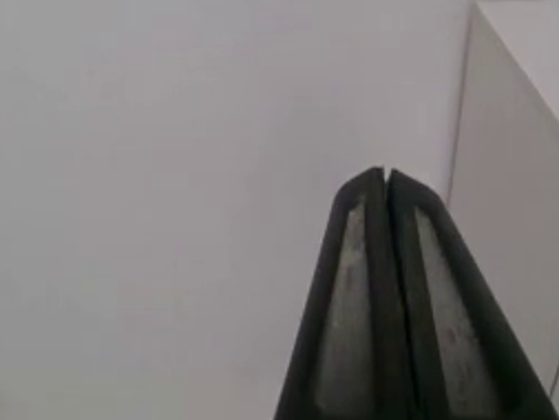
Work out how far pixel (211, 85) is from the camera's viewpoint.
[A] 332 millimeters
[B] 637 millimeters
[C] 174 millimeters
[B] 637 millimeters
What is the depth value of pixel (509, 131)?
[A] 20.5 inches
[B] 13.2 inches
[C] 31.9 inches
[A] 20.5 inches
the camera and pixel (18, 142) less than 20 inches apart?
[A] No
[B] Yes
[A] No
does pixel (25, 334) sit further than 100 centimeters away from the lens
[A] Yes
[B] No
[B] No
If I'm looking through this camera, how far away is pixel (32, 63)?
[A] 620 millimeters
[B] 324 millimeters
[A] 620 millimeters
